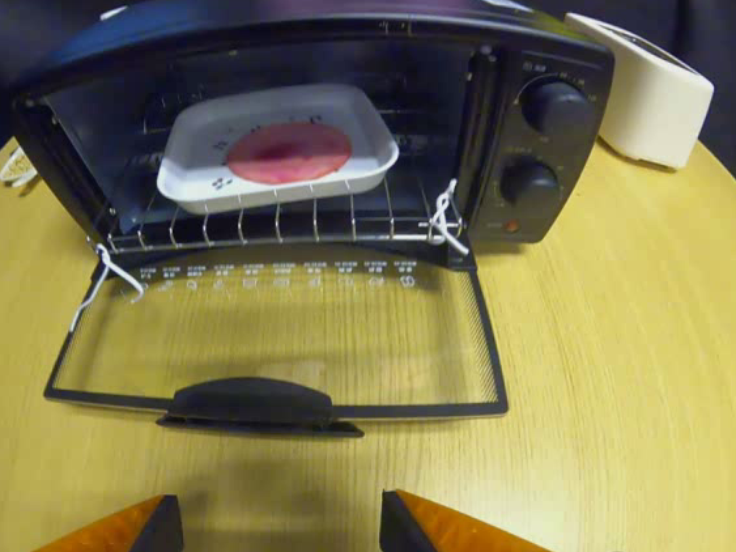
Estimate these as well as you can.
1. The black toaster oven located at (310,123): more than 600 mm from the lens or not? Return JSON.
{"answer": false}
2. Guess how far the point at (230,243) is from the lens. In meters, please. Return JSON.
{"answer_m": 0.241}
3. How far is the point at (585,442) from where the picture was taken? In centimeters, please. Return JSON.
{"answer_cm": 23.8}
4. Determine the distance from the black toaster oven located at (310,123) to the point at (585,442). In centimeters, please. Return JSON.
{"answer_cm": 30.8}
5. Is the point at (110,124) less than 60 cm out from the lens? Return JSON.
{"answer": true}
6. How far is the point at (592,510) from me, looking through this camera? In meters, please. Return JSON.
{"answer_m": 0.208}
